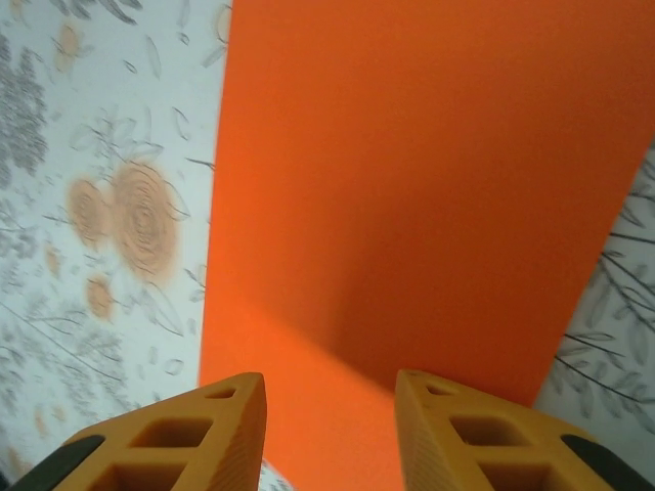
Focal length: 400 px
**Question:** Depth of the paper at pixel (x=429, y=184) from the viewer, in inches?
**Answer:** 3.3in

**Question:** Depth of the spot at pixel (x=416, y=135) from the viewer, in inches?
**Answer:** 3.3in

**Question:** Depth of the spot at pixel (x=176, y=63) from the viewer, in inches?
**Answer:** 4.9in

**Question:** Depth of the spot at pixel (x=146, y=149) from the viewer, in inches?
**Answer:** 5.5in

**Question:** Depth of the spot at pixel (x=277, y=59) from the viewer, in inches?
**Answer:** 4.0in

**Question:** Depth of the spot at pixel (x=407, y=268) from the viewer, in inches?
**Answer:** 3.6in

